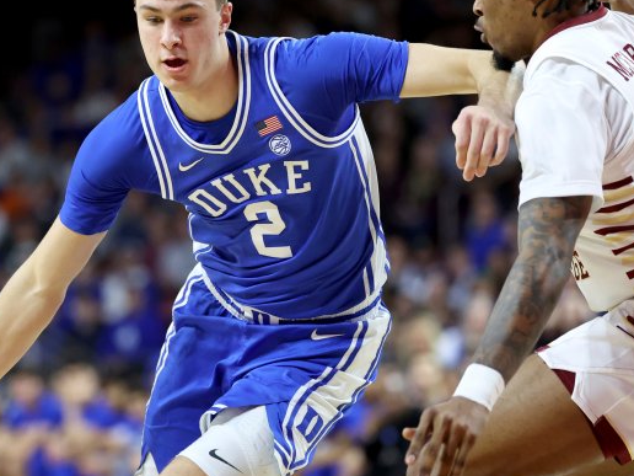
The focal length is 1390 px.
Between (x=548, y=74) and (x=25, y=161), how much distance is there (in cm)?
1530

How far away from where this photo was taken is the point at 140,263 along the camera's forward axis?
56.4ft

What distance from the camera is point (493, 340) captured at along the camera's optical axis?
3982 mm

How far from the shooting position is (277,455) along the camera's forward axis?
18.1 feet

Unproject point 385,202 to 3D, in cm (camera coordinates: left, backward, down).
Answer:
(-84, -1718, -44)

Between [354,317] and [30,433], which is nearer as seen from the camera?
[354,317]

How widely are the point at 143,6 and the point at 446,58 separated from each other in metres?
1.22

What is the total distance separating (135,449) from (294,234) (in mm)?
9052

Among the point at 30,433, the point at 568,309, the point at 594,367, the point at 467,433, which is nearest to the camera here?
the point at 467,433

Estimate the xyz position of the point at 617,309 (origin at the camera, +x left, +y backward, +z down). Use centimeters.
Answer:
(-104, -482, 25)

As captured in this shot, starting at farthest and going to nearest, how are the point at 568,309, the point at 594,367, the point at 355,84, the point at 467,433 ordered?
the point at 568,309 > the point at 355,84 > the point at 594,367 > the point at 467,433

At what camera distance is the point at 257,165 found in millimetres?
5661

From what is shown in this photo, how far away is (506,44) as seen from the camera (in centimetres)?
477

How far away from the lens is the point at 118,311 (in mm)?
16851

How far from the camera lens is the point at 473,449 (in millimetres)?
4526

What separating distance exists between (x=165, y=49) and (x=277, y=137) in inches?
22.6

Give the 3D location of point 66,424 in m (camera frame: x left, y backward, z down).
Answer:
(2.71, -14.99, 2.02)

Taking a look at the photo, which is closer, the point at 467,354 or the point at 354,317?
the point at 354,317

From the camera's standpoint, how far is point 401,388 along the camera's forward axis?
1261cm

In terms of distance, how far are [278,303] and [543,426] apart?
64.0 inches

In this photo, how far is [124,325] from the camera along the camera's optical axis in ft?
54.2

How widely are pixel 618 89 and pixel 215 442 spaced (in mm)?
2076

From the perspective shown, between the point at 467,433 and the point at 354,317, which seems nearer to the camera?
the point at 467,433
